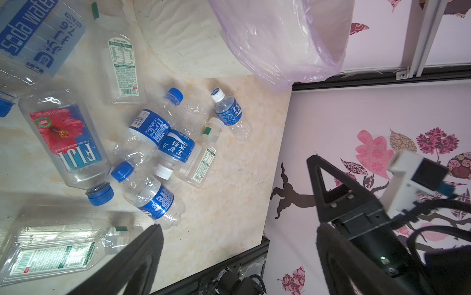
- Work out how the tool tip must move in its own frame to touch the white-labelled bottle located at (53, 247). I need it in cm.
- Left: 23.5 centimeters, down: 12.1 centimeters, forward: 7.3 centimeters.
- How far is the blue-and-white label located at (156, 208) laterally from where the fingertips are? I need it in cm.
- Left: 15.1 centimeters.
- In the photo, does the small bottle located at (228, 109) appear to the left of the hand?
- Yes.
